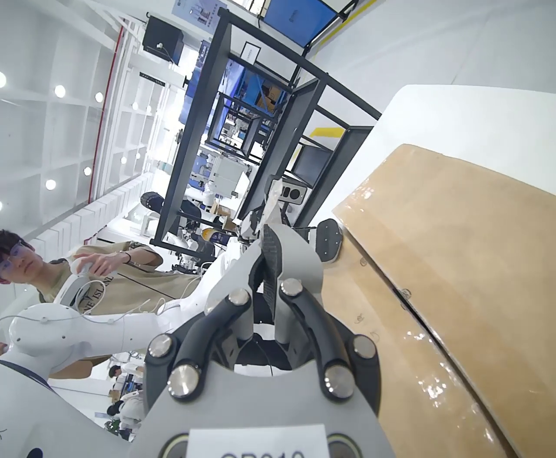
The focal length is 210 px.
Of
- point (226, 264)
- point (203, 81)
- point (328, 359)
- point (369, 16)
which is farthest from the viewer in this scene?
point (369, 16)

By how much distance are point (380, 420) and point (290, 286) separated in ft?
0.58

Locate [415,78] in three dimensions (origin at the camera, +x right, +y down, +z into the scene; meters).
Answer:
(0.813, -0.881, 1.082)

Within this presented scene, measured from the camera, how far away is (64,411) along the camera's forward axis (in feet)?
1.02

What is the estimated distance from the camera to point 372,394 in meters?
0.06

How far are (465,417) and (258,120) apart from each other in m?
1.67

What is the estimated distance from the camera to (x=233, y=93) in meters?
2.93

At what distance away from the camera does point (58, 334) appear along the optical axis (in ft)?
1.27

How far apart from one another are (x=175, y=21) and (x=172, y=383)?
178.36 inches

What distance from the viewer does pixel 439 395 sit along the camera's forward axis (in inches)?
5.17

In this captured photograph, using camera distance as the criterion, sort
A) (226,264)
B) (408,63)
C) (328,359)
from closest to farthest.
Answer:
1. (328,359)
2. (226,264)
3. (408,63)

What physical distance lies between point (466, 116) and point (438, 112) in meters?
0.06

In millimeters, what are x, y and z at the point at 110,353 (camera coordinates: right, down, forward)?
(-361, 267, 460)

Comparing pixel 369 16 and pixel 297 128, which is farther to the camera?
pixel 369 16

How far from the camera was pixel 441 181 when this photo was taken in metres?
0.18

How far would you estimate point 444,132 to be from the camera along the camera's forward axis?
14.23 inches

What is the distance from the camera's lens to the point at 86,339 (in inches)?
16.74

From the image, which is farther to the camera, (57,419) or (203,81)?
(203,81)

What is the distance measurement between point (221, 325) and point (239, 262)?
0.121ft

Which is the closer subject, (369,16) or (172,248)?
(172,248)

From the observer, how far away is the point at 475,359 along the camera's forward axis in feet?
0.37

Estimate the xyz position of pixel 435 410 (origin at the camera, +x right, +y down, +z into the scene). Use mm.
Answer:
(111, 118, 131)

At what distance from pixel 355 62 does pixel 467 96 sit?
1.92 meters
